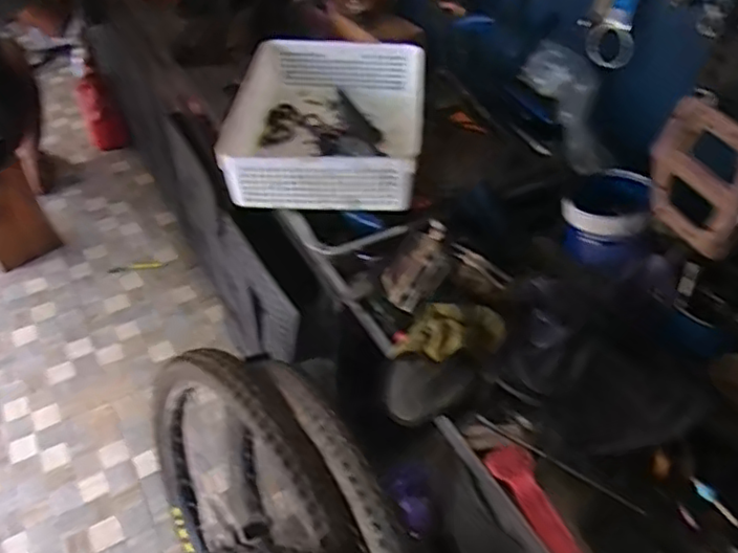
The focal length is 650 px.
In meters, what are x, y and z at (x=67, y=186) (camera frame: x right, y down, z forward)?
(-1.048, -0.312, 2.261)

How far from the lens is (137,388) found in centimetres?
167.5

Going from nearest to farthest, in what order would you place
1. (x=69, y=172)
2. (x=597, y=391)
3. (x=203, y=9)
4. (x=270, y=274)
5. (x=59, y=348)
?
(x=597, y=391)
(x=270, y=274)
(x=203, y=9)
(x=59, y=348)
(x=69, y=172)

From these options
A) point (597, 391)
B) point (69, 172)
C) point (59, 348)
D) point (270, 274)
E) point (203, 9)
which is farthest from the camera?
point (69, 172)

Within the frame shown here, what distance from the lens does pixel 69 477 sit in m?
1.530

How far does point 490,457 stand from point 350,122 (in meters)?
0.559

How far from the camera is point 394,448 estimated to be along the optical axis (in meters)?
1.211

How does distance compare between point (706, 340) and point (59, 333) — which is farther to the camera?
point (59, 333)

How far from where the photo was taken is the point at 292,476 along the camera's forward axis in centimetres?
89.6

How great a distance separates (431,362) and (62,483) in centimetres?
119.4

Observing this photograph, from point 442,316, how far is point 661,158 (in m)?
0.295

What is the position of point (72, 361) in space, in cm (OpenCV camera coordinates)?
(-80.6, 23.3, 177.0)

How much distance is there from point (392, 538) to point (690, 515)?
0.357 m

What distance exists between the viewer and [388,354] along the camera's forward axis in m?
0.754

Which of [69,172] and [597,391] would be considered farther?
[69,172]

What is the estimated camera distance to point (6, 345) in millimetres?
1787

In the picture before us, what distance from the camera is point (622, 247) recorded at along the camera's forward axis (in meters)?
0.769

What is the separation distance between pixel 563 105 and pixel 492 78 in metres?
0.248

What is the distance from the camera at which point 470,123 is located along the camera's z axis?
3.248 ft

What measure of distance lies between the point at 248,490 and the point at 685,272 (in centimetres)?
94.4

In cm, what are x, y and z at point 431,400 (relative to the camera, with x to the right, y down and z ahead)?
(6.7, 13.4, 69.9)

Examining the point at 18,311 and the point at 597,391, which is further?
the point at 18,311

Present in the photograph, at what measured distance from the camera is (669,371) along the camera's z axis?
0.659 m
